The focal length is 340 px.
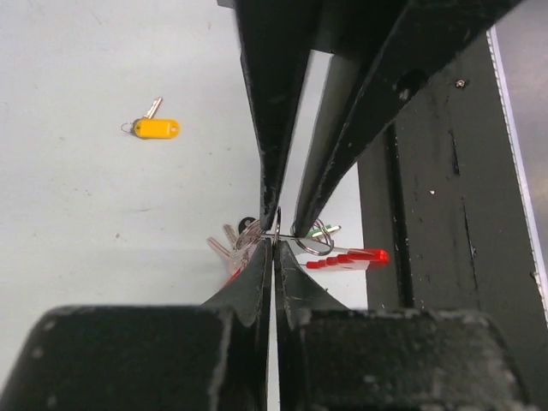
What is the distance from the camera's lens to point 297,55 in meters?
0.082

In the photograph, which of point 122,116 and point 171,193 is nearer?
point 171,193

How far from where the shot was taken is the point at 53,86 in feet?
1.265

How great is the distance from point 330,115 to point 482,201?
29.6 cm

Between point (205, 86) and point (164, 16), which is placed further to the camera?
point (164, 16)

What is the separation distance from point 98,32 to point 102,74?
61 millimetres

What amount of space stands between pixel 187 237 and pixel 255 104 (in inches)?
10.31

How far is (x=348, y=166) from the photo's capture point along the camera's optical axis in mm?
110

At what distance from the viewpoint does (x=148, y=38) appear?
39.8 cm

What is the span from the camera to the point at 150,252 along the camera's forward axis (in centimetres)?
33.2

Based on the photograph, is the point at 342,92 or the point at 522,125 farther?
the point at 522,125

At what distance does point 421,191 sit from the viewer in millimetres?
337

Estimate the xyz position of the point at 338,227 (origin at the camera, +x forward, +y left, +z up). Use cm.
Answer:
(33.0, -6.1, -2.2)

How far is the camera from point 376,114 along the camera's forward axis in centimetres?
9.3

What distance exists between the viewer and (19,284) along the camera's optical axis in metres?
0.327

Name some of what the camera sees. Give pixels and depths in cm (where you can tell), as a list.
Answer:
- yellow-orange key (156, 128): 36.1 cm
- keyring (313, 247)
- green key (328, 227)

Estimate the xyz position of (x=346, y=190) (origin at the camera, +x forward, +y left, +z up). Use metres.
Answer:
(0.343, -0.071, 0.015)

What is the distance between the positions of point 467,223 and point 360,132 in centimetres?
28.4
